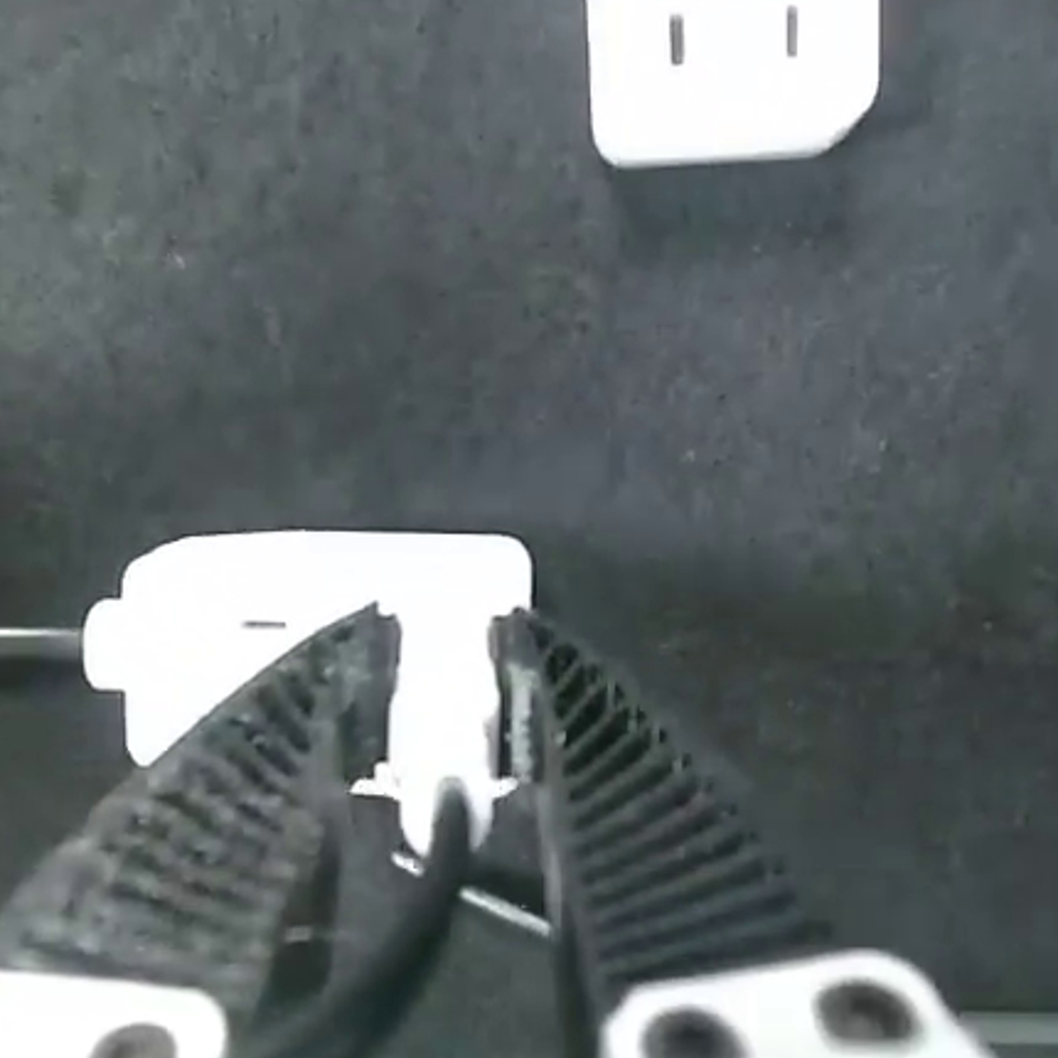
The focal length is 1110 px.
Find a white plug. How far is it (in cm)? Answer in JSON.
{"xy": [731, 33], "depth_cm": 11.9}
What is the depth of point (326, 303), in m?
0.144
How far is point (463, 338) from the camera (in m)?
0.143
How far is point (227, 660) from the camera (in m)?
0.138
